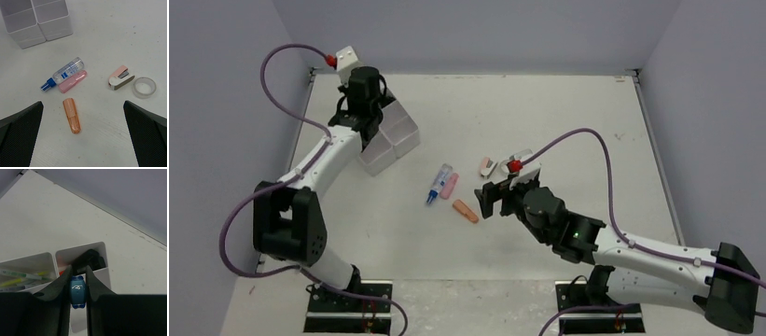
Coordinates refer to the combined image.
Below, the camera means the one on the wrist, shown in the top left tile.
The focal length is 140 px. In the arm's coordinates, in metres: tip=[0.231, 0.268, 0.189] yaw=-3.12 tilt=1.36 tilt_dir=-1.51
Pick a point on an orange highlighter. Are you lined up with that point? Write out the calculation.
Orange highlighter: pixel (71, 115)
Spot straight below the gripper: (97, 130)
Error right in the picture: about -0.056 m
Error up in the picture: about 0.031 m
Picture right, in the arm's axes = (cos(yaw), sin(yaw)) = (cos(-3.12), sin(-3.12)) = (-1.000, -0.022)
Picture up, in the arm's axes = (-sin(yaw), cos(yaw)) = (0.022, -1.000)
Move = error right * picture right + error up * picture up = -0.056 * (-1.000, -0.022) + 0.031 * (0.022, -1.000) = (0.057, -0.030) m
Target = tip + move = (0.231, 0.268) + (0.057, -0.030) = (0.288, 0.238) m
Distance to move = sqrt(0.057^2 + (-0.030)^2) = 0.064 m
Lined up (within 0.02 m)? 0.064 >= 0.02, so no
